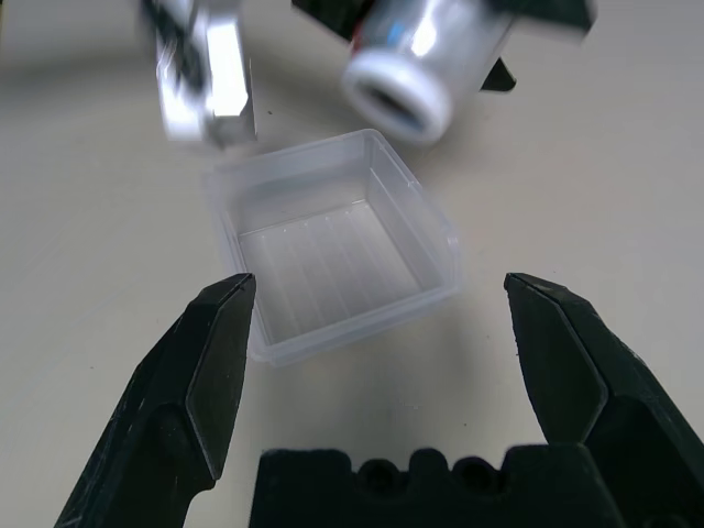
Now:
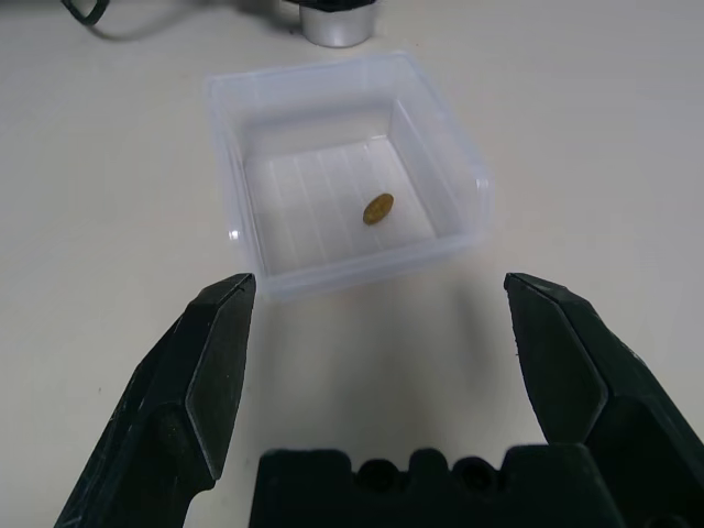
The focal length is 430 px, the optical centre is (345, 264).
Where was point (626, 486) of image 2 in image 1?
on the gripper
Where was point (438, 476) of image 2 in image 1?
on the gripper
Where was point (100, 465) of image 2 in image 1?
on the gripper
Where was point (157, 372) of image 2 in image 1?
on the gripper
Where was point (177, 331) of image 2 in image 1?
on the gripper
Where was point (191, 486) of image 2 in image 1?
on the gripper
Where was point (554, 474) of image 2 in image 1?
on the gripper
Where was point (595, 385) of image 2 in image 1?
on the gripper
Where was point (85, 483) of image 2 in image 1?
on the gripper
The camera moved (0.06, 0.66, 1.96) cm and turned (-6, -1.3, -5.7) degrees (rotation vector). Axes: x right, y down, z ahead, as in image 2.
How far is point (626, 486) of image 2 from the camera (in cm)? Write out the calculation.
Match in image 1: it moves with the camera, so can't triangulate
Depth ≈ 7.4 cm
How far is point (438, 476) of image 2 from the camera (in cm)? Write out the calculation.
Match in image 1: it moves with the camera, so can't triangulate
Depth ≈ 5.8 cm
